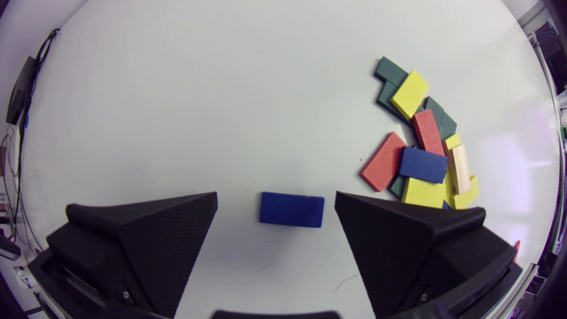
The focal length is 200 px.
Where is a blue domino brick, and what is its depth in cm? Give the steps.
Location: (288, 209)
Opposite edges: (260, 207), (322, 212)
Apparent size = sqrt((322 - 260)^2 + (212 - 207)^2) = 62 px
Real size ≈ 4.2 cm
Depth = focal length * real size / apparent size = 200 * 4.2 / 62 = 13.5 cm
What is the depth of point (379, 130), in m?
0.136
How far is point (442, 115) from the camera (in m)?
0.129
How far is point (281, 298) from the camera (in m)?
0.123
